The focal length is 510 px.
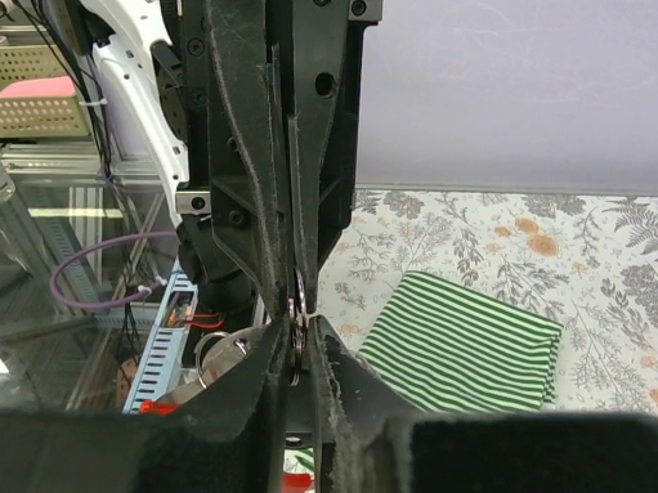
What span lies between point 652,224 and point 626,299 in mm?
165

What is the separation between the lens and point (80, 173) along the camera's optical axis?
2.654 ft

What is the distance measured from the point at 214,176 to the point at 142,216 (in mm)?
590

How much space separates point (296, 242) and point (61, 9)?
449 mm

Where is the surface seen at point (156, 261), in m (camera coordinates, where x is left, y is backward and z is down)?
(0.232, -0.667, 0.021)

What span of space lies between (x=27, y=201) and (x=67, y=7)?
420 millimetres

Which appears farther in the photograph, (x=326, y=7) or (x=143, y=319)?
(x=143, y=319)

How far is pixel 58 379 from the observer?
21.02 inches

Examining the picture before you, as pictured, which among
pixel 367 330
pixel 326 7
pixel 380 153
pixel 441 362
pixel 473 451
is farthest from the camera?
pixel 380 153

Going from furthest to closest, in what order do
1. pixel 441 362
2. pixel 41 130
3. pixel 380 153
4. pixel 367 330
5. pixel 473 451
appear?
1. pixel 41 130
2. pixel 380 153
3. pixel 367 330
4. pixel 441 362
5. pixel 473 451

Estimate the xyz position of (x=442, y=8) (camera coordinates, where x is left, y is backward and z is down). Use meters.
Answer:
(-0.145, -0.662, -0.306)

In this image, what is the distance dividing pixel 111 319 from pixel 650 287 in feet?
2.177

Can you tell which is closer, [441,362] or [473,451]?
[473,451]

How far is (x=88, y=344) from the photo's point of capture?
568 millimetres

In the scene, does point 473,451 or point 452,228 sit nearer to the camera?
point 473,451

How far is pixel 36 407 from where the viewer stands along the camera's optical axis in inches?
19.90

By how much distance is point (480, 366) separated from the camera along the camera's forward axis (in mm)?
539

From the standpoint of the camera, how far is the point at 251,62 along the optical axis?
0.562 feet

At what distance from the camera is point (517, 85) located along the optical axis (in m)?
0.729

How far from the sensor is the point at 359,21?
202 mm

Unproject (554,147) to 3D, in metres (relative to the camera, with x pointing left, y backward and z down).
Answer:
(-0.346, -0.795, -0.152)

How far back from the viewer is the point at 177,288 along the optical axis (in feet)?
2.068

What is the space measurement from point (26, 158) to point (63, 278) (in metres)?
0.327
